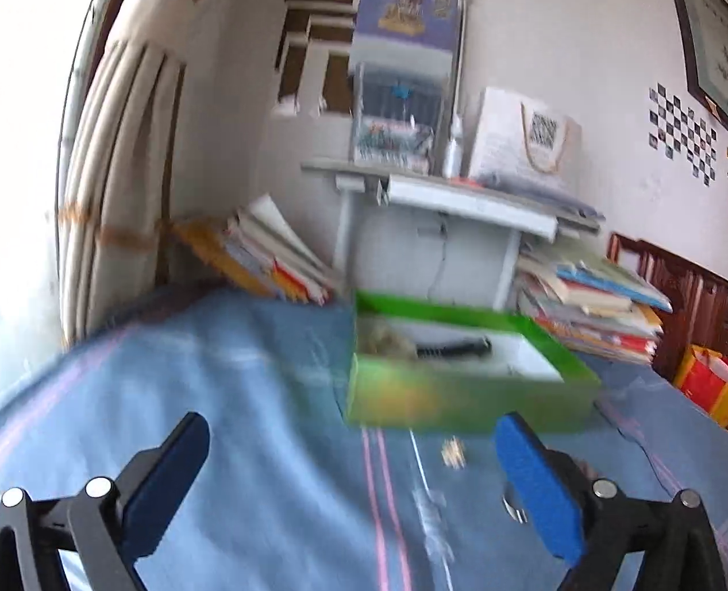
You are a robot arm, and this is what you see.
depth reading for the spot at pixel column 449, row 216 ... 72.3 cm
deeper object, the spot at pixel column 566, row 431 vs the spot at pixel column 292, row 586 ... the spot at pixel column 566, row 431
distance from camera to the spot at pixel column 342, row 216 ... 64.6 cm
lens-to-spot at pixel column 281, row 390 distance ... 34.6 cm
